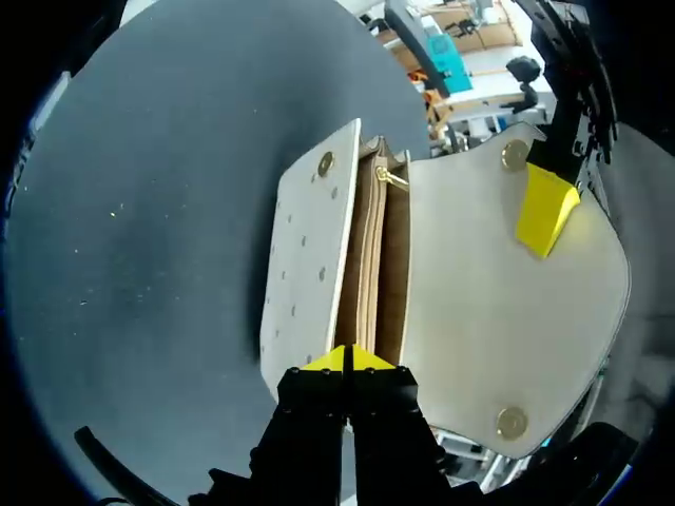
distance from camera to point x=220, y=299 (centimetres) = 17.3
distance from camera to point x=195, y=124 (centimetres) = 13.9
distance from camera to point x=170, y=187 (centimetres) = 13.3
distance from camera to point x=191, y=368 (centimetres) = 14.5
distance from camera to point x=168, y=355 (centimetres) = 13.0
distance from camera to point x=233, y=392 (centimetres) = 17.4
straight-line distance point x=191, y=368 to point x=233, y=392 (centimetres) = 5.2
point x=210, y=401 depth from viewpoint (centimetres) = 15.4
